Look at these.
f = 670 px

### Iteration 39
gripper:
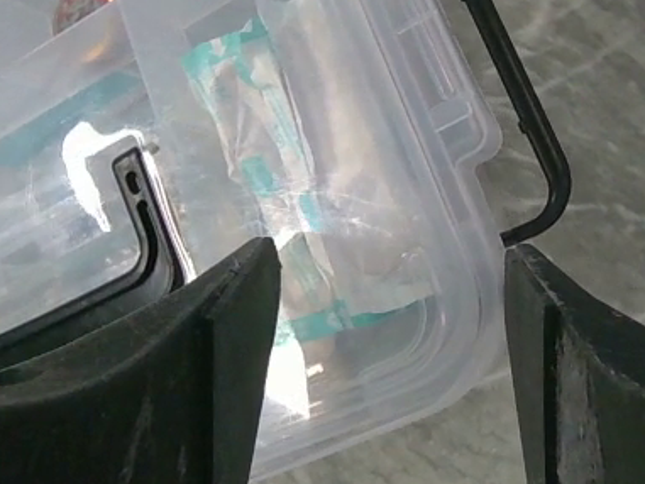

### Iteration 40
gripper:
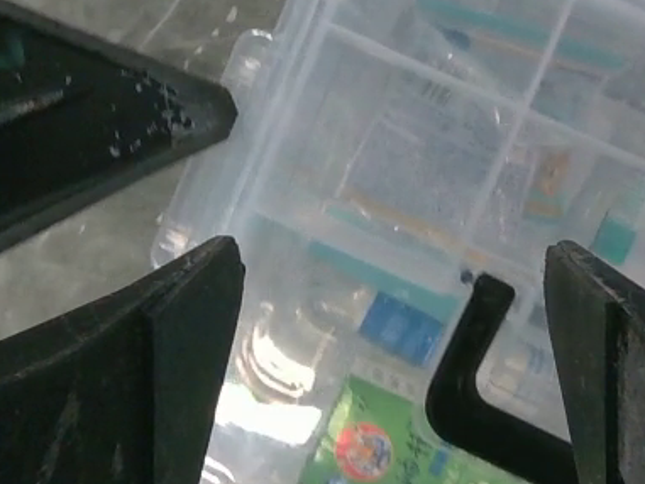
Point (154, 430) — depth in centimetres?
10.9 centimetres.
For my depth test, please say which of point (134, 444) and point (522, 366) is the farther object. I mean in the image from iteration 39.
That's point (522, 366).
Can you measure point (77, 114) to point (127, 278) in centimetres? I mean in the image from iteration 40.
I get 18.3 centimetres.
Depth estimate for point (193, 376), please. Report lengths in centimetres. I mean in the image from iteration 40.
Maybe 12.6 centimetres.
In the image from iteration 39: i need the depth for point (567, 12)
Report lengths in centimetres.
Estimated at 25.3 centimetres.
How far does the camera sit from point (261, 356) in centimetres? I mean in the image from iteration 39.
That's 13.7 centimetres.
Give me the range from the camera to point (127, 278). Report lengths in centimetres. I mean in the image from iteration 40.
The depth is 32.5 centimetres.
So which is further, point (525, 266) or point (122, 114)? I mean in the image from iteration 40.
Point (525, 266), I'd say.
